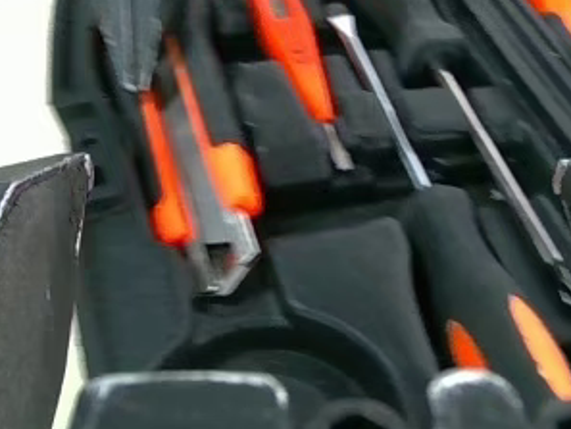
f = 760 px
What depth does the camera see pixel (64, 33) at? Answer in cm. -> 24.4 cm
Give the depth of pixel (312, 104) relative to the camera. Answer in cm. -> 23.0 cm
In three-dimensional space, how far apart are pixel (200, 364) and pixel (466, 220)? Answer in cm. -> 7.7 cm
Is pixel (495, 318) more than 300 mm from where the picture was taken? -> no
